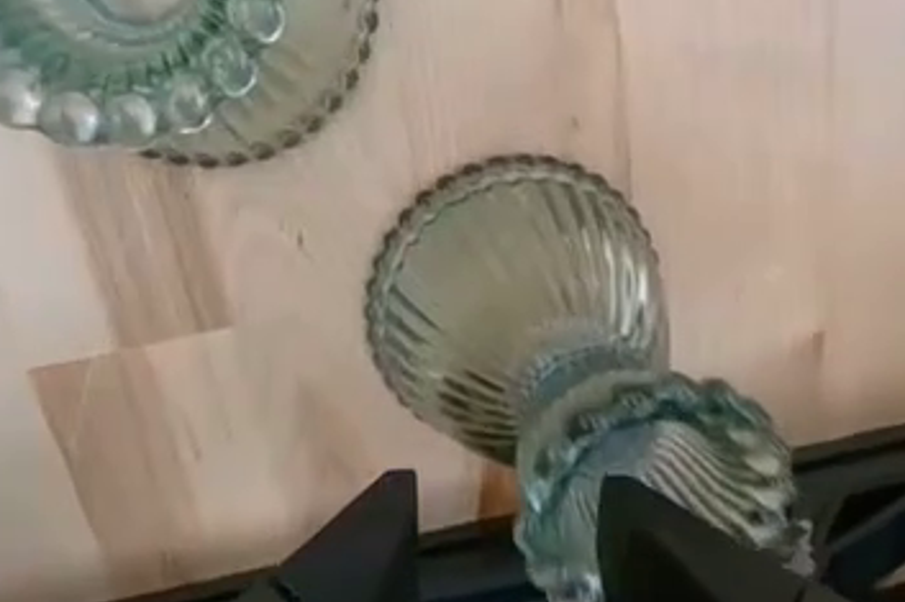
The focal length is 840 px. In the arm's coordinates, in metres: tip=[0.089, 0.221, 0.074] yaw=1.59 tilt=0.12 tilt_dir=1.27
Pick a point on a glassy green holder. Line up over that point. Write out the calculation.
Glassy green holder: pixel (514, 306)
Where the gripper would land: (458, 347)
Offset right in the picture ~ 0.011 m
Offset up in the picture ~ 0.008 m
Picture right, in the arm's axes = (cos(yaw), sin(yaw)) = (cos(1.59), sin(1.59)) = (-0.019, 1.000)
Picture up, in the arm's axes = (-sin(yaw), cos(yaw)) = (-1.000, -0.019)
Move = offset right * picture right + offset up * picture up = 0.011 * (-0.019, 1.000) + 0.008 * (-1.000, -0.019) = (-0.008, 0.011) m
Goal = tip + move = (0.089, 0.221) + (-0.008, 0.011) = (0.081, 0.232) m
Distance to move = sqrt((-0.008)**2 + 0.011**2) = 0.014 m
Lined up before moving (within 0.02 m)? 0.014 < 0.02, so yes
